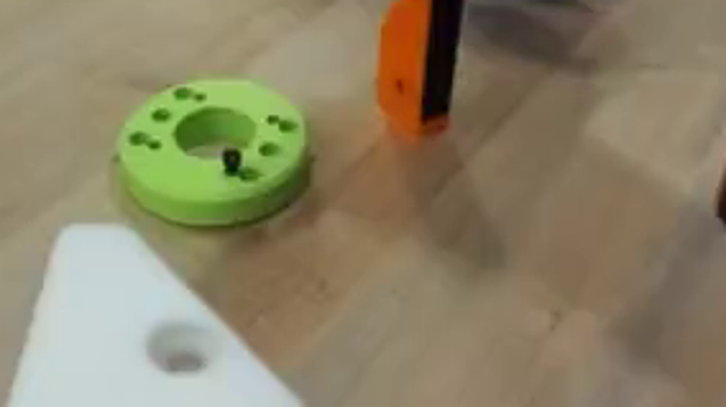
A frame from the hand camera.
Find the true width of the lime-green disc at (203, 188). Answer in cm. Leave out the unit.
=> 8.5
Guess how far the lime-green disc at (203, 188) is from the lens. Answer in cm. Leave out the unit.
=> 40.1
